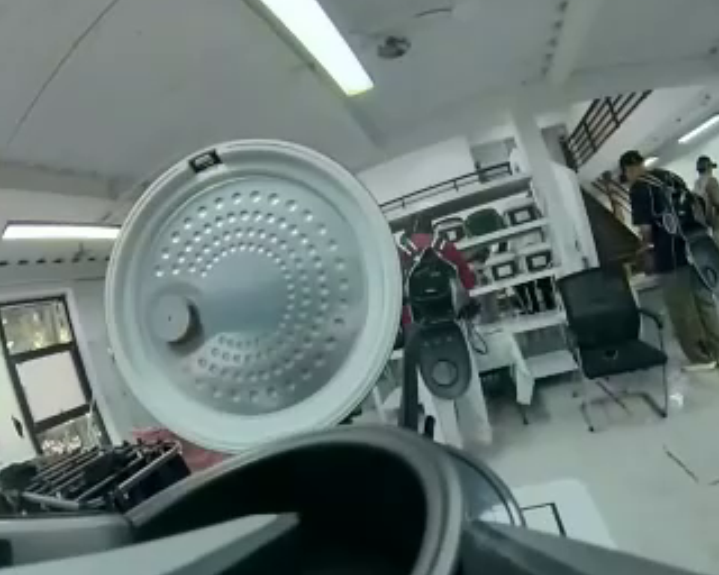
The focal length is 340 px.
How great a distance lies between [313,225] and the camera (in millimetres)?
292

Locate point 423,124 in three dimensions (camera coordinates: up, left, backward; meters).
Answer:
(1.695, -0.632, -3.417)

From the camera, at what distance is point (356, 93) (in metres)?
2.22

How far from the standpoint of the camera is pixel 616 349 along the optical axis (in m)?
1.76

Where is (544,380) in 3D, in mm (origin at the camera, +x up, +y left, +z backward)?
(-804, -1695, -2750)

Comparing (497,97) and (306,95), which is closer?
(306,95)

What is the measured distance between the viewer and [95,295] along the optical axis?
3.89m

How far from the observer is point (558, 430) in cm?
188.3

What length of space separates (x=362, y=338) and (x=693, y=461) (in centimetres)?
198.0

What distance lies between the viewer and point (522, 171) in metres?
3.06

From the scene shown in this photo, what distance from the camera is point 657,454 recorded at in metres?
1.26

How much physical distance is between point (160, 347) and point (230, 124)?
2.86m

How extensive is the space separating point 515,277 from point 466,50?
1924 millimetres

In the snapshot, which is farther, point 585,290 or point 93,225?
point 93,225

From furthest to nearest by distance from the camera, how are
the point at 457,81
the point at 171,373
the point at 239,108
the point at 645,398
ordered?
the point at 457,81 → the point at 239,108 → the point at 645,398 → the point at 171,373

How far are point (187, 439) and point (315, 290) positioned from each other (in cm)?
17.2

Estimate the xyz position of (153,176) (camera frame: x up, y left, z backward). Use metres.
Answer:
(1.059, 1.843, -2.876)

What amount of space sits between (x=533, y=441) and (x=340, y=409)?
2.14 m

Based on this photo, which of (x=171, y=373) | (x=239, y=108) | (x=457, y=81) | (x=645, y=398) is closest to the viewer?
(x=171, y=373)

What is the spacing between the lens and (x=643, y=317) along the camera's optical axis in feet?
6.05

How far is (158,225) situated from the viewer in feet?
0.97

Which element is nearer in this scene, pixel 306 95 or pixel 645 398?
pixel 645 398

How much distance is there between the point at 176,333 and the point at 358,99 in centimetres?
309.2
